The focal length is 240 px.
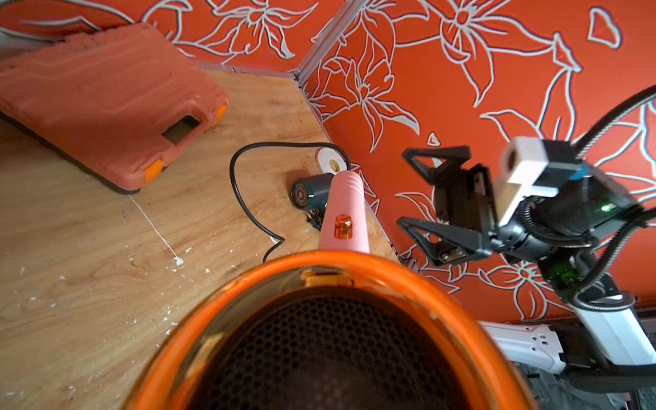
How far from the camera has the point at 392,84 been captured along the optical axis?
0.72m

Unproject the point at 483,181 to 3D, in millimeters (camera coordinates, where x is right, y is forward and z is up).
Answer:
(198, 305, 29)

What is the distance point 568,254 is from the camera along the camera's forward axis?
0.29 m

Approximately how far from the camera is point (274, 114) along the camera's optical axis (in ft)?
2.17

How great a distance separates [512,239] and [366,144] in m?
0.59

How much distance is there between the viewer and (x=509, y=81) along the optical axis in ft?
1.88

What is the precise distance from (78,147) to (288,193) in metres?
0.36

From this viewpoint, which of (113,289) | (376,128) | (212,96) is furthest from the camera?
(376,128)

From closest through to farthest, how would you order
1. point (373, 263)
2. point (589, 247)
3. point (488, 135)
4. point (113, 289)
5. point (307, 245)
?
point (373, 263), point (589, 247), point (113, 289), point (307, 245), point (488, 135)

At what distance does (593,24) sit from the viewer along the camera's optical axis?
0.47m

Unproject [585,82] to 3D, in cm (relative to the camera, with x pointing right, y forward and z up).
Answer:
(55.2, 50.6, 24.7)

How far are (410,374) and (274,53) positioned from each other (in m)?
0.80

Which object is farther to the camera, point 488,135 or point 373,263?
point 488,135

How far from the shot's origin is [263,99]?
65.4 centimetres

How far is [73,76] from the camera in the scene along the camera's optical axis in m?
0.32

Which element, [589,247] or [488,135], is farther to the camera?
[488,135]

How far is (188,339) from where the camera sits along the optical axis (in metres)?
0.06

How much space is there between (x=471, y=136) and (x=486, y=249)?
503mm

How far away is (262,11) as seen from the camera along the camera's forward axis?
0.56m

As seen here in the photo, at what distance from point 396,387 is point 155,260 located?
393 mm

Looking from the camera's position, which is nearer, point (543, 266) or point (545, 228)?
point (545, 228)

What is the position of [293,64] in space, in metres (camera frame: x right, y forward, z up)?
(-0.115, 0.806, 0.446)

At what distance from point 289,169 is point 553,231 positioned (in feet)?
1.66
